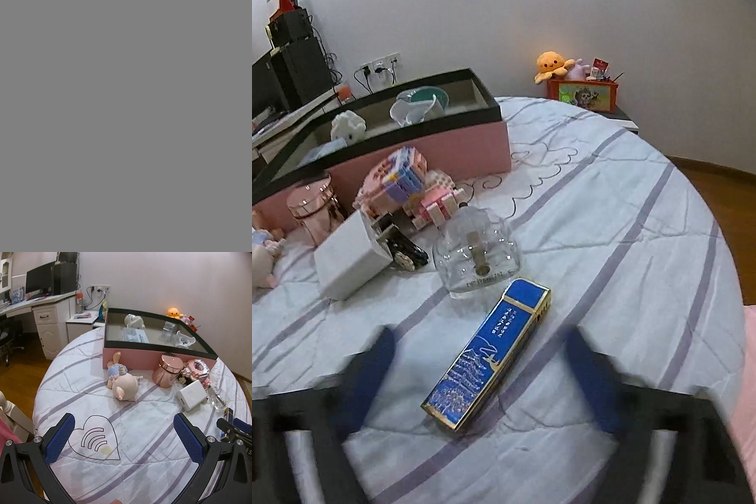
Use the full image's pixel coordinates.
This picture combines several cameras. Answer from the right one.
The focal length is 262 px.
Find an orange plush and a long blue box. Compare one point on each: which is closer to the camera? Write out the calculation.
Orange plush: pixel (554, 67), depth ~ 89.1 cm
Long blue box: pixel (489, 355), depth ~ 10.8 cm
Comparison: 10.8 < 89.1
Closer to the camera: long blue box
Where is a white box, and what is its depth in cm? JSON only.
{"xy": [349, 264], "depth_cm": 14.4}
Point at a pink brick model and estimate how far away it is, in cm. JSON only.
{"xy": [404, 186], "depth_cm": 16.1}
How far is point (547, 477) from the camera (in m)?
0.079
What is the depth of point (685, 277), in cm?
12.3
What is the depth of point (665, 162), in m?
0.198
